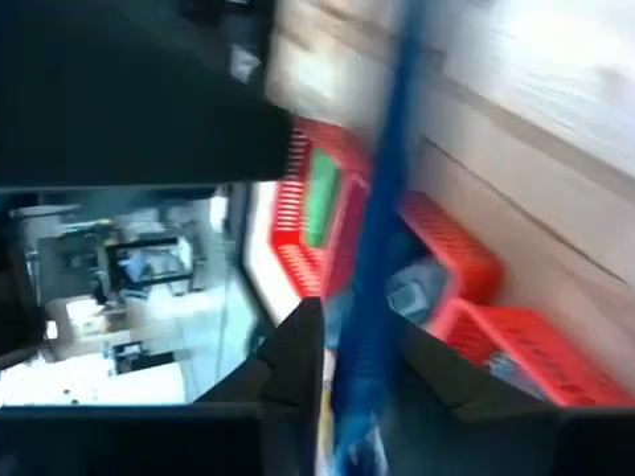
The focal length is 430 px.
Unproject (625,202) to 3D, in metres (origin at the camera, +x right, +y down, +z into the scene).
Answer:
(0.146, -0.017, 0.207)

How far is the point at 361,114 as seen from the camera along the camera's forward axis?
15.07 inches

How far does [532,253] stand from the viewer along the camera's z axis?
0.253m

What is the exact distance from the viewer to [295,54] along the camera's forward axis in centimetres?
47.8

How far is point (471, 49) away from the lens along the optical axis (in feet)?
0.899

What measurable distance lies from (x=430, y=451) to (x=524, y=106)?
0.770ft

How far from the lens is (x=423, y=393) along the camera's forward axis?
65mm

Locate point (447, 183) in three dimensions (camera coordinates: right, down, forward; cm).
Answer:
(9.1, -3.8, 30.4)

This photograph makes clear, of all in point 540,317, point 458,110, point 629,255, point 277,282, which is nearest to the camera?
point 629,255

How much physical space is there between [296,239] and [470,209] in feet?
0.708

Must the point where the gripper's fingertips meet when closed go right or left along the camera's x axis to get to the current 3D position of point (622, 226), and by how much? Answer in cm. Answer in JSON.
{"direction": "right", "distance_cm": 14.0}

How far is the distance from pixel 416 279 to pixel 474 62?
14.2 centimetres

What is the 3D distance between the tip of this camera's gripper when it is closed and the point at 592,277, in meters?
0.177

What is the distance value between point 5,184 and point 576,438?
0.260ft

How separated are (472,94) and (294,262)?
24.0 cm

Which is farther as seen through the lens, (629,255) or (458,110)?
(458,110)

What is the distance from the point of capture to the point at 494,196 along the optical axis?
10.68 inches

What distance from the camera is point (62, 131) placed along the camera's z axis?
2.44 inches

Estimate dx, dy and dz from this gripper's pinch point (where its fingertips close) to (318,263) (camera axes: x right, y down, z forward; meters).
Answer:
(-0.006, 0.006, 0.333)

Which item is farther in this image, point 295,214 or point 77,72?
point 295,214

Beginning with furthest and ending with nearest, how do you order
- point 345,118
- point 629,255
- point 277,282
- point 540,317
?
point 277,282
point 345,118
point 540,317
point 629,255

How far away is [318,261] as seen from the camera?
444 mm

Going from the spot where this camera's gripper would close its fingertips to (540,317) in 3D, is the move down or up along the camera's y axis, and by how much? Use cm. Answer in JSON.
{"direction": "down", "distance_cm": 2.5}

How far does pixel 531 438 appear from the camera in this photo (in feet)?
0.132

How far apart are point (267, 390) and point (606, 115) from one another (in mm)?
224

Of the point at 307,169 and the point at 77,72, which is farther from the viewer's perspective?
the point at 307,169

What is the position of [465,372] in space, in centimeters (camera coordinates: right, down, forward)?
(2.3, 2.1, 6.9)
